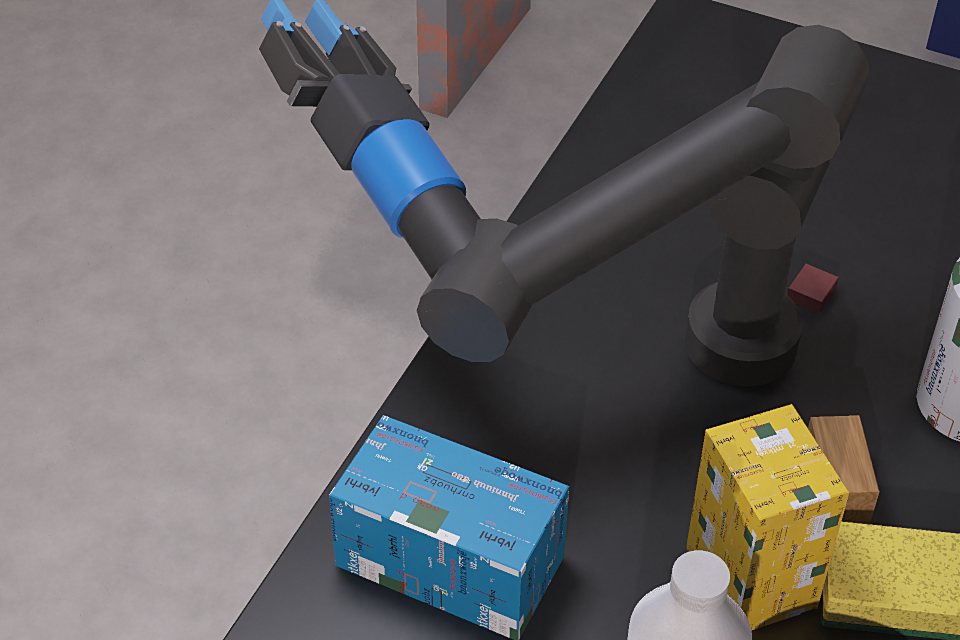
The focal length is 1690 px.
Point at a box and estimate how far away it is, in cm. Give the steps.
Location: (449, 526)
Opposite edges: (340, 479), (556, 569)
Span in pixels = √((556 − 340)² + (569 − 479)²) = 234 px
Real span ≈ 15.1 cm
Depth = focal length × real span ÷ span in pixels = 1690 × 15.1 ÷ 234 = 109.1 cm
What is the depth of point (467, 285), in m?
1.020
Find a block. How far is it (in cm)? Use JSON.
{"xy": [812, 288], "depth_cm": 125.7}
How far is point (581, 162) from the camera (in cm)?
137.2
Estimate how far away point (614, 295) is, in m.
1.270
